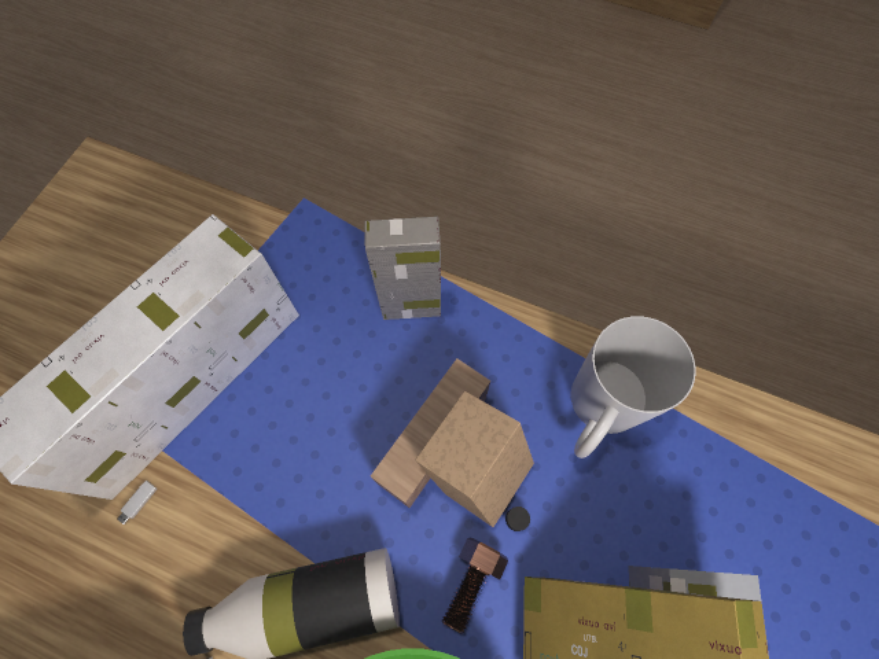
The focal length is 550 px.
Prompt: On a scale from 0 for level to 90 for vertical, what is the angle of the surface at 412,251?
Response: 89°

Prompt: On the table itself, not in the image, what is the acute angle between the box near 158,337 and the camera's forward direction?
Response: 41°

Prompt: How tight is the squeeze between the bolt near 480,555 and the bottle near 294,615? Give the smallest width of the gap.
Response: 1.2 inches

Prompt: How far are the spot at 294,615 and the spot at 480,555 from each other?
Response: 5.5 inches

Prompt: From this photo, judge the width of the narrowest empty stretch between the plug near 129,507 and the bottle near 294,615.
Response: 3.9 inches

